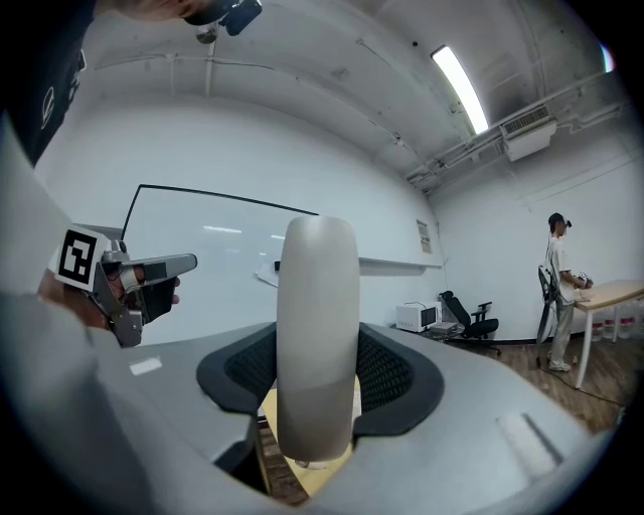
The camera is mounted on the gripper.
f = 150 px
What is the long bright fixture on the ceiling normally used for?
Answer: It is used to light up the room.
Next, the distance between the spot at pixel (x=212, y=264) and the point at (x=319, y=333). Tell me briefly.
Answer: Straight line: 0.85 m.
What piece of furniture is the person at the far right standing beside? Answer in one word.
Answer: Table
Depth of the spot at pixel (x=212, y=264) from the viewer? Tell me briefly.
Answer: 0.70 m.
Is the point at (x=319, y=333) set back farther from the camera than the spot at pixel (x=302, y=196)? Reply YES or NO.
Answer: NO
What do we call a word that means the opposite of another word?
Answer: A word with the opposite meaning is called an antonym.
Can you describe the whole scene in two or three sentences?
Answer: This is a wide fisheye view of a white-walled room with exposed pipes on the ceiling and a wooden-looking floor. Gripper parts fill the foreground, and a hand wearing a device with a black-and-white square marker is at the left. Someone in a cap stands beside a table on the right.
